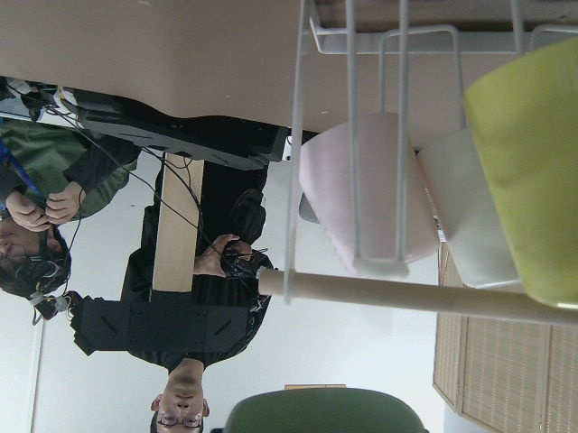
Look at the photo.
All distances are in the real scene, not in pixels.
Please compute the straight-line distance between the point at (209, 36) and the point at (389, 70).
14.3 centimeters

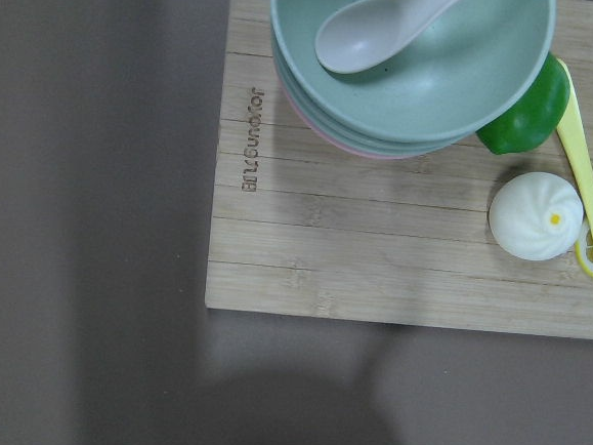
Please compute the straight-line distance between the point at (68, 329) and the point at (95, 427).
7.5 centimeters

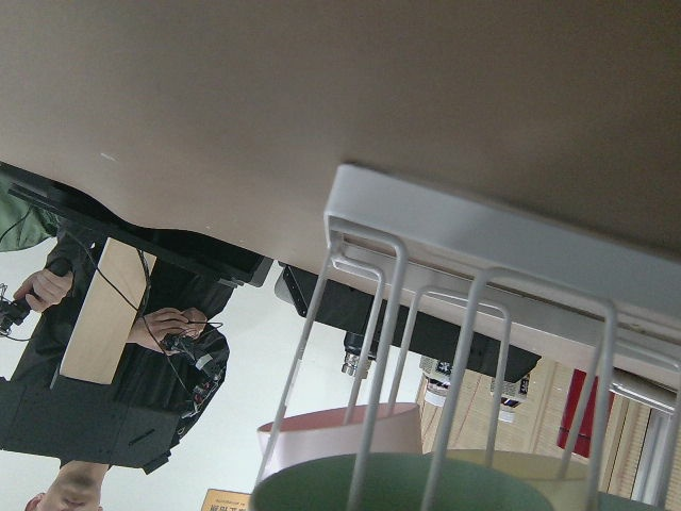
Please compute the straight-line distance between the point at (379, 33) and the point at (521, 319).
20.7 centimeters

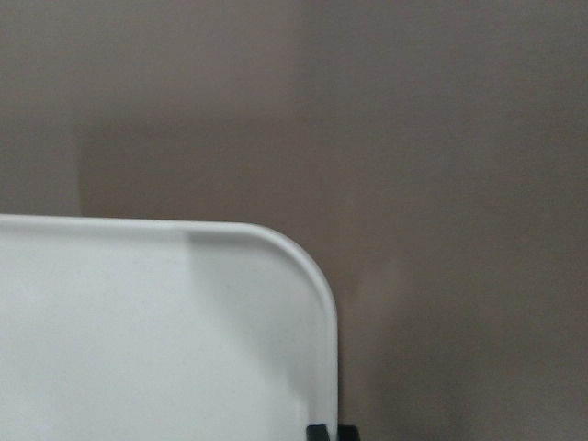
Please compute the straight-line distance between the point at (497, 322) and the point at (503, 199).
5.9 centimeters

